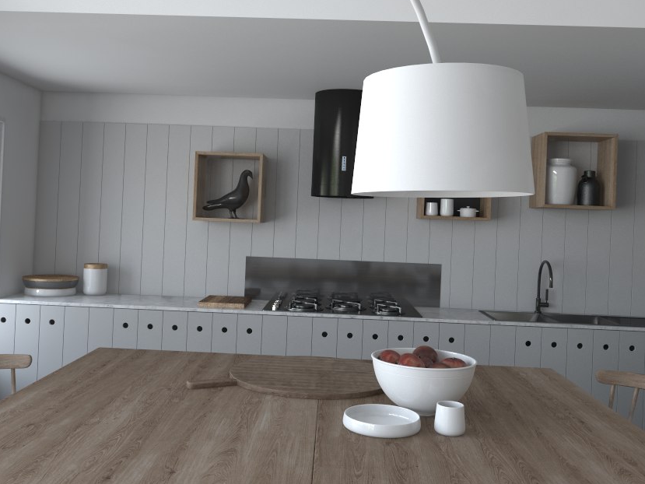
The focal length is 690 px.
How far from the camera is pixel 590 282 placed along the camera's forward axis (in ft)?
15.5

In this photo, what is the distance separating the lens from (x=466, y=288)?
4.74 meters

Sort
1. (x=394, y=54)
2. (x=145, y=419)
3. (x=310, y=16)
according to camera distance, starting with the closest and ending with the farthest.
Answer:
(x=145, y=419) < (x=310, y=16) < (x=394, y=54)

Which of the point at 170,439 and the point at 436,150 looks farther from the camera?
the point at 170,439

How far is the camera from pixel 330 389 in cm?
225

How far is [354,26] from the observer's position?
2.91 metres

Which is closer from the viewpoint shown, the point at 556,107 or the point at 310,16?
the point at 310,16

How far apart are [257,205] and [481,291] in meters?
1.64

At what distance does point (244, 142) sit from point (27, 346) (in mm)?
1918

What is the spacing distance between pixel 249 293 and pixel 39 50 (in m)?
2.08

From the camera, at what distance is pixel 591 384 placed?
4185mm

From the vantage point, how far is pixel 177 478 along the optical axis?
1.49m

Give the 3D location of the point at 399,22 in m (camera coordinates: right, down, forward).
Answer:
(0.32, -0.91, 2.84)

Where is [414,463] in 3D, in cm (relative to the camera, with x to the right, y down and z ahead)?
(22, 52, 165)

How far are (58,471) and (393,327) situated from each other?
113 inches

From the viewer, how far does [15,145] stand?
4.41 m

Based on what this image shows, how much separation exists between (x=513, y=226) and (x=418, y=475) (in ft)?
11.1

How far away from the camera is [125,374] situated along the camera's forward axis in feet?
7.91

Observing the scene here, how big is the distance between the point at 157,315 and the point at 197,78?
1.47m

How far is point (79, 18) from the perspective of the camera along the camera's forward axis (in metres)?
2.92

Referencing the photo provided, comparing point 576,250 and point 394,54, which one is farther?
point 576,250

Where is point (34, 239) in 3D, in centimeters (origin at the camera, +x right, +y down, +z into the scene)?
(-202, -2, 478)

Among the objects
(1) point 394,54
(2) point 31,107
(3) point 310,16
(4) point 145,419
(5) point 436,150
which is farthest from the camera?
(2) point 31,107
